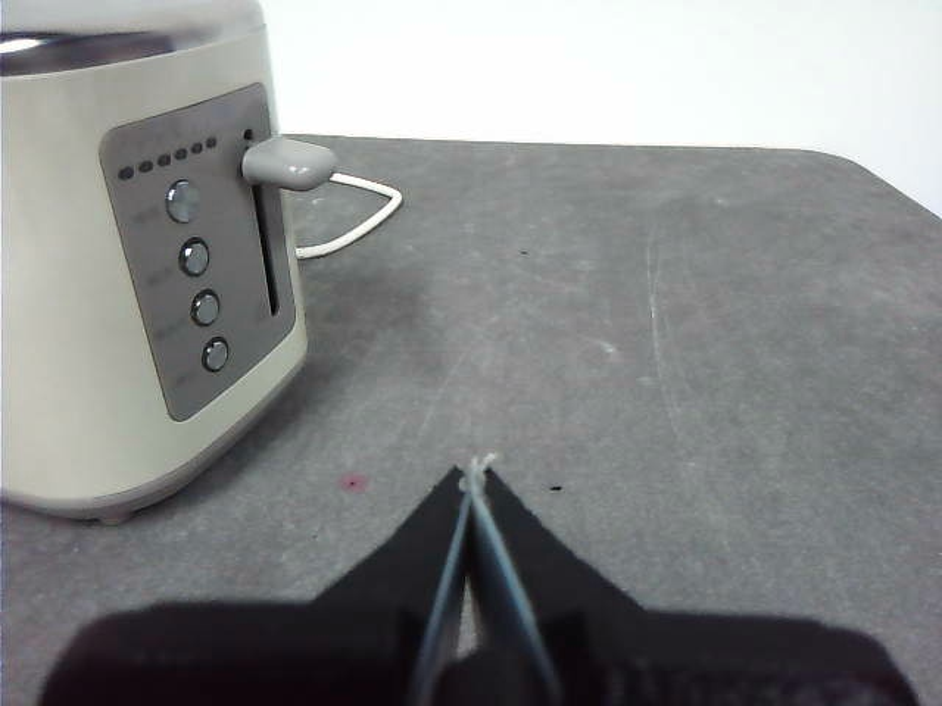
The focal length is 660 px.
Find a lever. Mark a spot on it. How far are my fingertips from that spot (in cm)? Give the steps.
Where the fingertips would meet: pixel (482, 478), depth ~ 13.4 cm
Lever: pixel (283, 162), depth ~ 24.2 cm
Ahead = object depth - fingertip depth = 24.2 - 13.4 = 10.8 cm
Right of the fingertips ~ -7.2 cm
Down from the fingertips ~ -9.4 cm
Straight-line distance = sqrt(ahead**2 + right**2 + down**2) = sqrt(10.8**2 + (-7.2)**2 + (-9.4)**2) = 16.0 cm
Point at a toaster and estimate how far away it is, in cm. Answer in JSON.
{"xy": [155, 334], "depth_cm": 22.6}
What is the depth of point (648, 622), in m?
0.058
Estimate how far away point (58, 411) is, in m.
0.220
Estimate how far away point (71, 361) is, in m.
0.212
